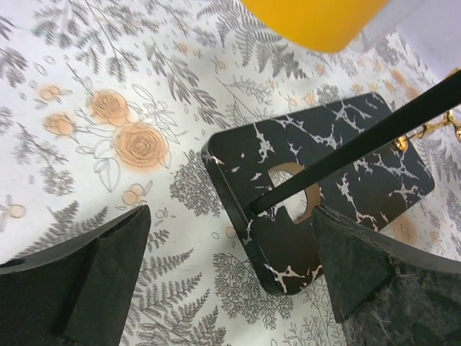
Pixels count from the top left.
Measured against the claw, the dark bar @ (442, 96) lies right.
